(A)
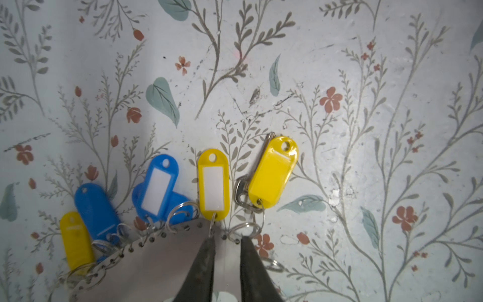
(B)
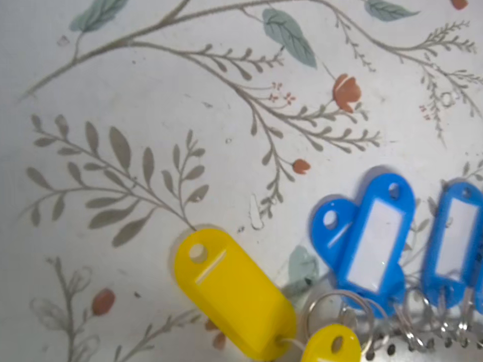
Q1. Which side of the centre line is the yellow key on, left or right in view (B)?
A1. Right.

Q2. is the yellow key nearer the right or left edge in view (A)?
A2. Left.

